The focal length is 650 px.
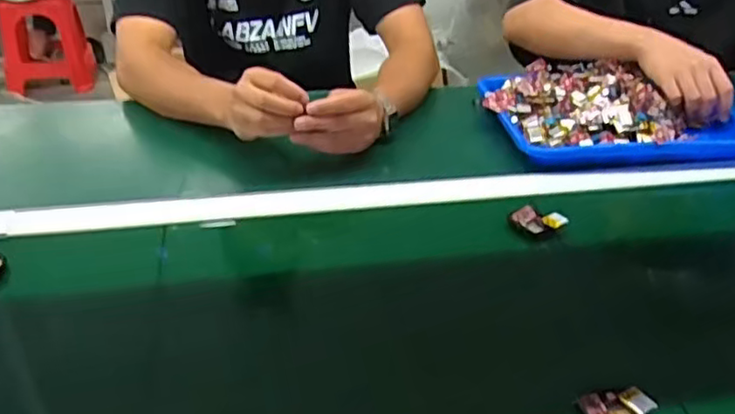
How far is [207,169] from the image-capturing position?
2.815ft

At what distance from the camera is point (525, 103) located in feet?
2.900

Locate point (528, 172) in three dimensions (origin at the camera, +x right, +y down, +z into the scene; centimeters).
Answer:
(21.0, -4.5, 85.1)

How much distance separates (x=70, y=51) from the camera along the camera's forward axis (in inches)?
101.89

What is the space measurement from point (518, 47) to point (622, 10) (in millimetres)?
220

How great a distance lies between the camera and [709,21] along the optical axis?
3.957 feet

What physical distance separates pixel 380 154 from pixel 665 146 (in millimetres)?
351

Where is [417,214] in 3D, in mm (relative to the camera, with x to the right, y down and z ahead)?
(55, 8, 718)

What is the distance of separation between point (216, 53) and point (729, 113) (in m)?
0.789

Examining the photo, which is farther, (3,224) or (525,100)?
(525,100)

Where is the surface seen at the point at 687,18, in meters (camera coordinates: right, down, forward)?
(0.588, -0.346, 1.199)

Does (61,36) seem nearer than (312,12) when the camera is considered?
No

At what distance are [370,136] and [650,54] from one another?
0.411m

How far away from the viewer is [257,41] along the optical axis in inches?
43.21

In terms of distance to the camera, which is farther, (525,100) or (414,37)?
(414,37)

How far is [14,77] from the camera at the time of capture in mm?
2568

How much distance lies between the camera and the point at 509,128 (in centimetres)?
83.3

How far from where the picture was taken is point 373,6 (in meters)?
1.062

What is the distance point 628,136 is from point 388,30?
15.79 inches

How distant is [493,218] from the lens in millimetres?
697

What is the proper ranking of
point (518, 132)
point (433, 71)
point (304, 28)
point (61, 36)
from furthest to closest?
point (61, 36) → point (304, 28) → point (433, 71) → point (518, 132)

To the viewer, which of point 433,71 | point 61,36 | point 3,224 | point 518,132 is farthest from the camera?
point 61,36

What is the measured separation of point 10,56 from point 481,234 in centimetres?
246.9
